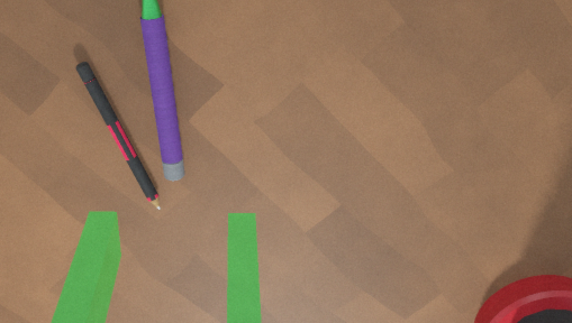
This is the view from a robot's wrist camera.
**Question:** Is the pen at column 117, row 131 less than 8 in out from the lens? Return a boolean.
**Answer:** False

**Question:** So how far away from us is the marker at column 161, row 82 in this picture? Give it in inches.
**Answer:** It's 14 in away.

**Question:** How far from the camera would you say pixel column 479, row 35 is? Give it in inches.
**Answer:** Estimated at 14 in.

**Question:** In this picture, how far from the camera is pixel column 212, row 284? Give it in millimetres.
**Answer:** Roughly 441 mm.

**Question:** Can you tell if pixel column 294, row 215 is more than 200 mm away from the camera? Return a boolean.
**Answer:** True

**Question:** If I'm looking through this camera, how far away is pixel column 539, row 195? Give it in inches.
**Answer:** About 17 in.

